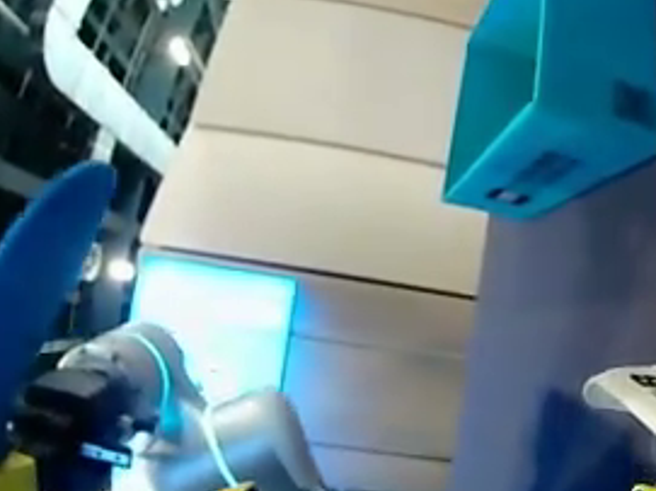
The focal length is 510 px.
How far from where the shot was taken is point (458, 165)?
0.759 metres

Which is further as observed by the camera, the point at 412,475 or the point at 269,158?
the point at 269,158

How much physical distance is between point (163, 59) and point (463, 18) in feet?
16.710

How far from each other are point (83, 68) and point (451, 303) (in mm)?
4911

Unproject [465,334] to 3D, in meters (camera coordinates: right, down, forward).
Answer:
(0.561, 0.365, 2.006)

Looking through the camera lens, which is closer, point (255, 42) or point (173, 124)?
point (255, 42)

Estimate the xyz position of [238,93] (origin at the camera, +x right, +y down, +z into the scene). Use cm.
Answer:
(-44.8, -72.5, 234.7)

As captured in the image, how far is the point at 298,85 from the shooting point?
2349 mm

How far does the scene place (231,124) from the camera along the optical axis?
2.327 metres

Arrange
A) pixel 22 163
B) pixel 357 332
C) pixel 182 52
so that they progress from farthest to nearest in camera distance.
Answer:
pixel 182 52
pixel 22 163
pixel 357 332

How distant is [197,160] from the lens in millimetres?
2233

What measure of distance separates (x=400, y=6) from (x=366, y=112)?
24.91 inches

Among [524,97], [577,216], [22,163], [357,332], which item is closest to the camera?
[577,216]

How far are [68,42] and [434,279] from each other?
4768 millimetres

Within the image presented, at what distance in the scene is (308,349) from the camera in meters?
2.016

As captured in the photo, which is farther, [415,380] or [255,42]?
[255,42]

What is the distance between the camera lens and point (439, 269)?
2.065 m

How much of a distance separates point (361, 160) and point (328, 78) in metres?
0.448

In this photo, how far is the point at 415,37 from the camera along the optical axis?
238.6 centimetres

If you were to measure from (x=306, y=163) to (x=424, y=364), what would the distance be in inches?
39.98

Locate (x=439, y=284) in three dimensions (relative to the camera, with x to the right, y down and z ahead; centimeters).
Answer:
(45.2, 15.6, 203.4)

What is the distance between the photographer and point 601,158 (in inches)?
17.98

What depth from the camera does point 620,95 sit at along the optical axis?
0.404 metres
